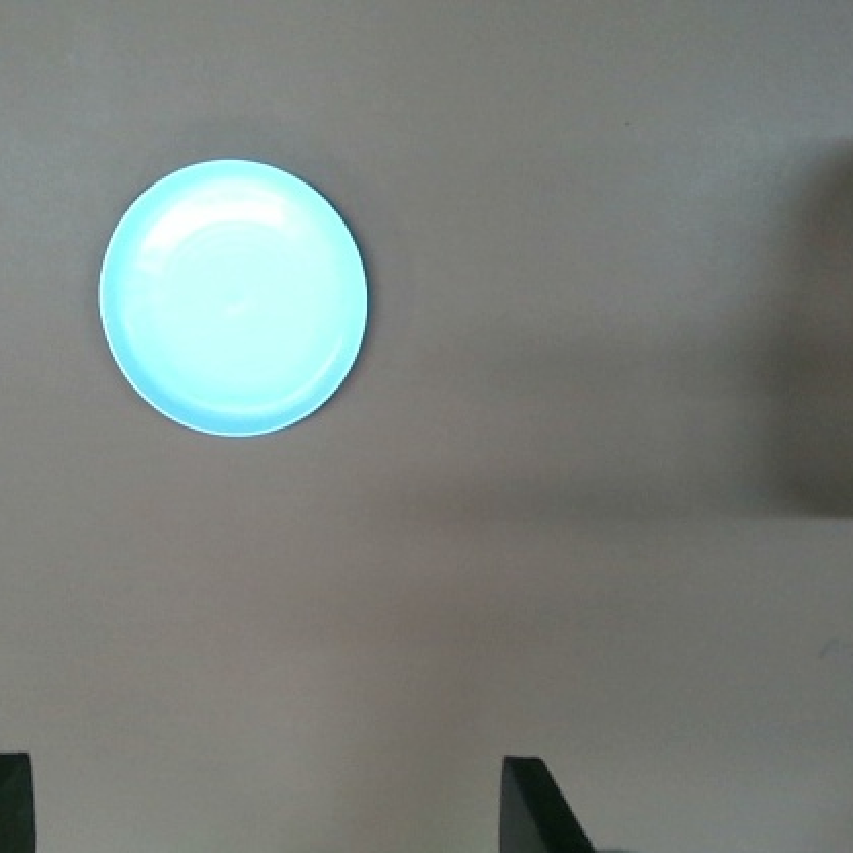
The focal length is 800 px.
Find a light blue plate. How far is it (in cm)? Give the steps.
Location: (236, 300)
Opposite edges: (233, 160), (233, 435)
Apparent size = 435 - 160 = 275 px
Real size ≈ 18.5 cm
Distance = focal length × real size / apparent size = 800 × 18.5 / 275 = 53.8 cm
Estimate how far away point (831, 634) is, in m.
0.60
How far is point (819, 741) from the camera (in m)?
0.63
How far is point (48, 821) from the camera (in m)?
0.70
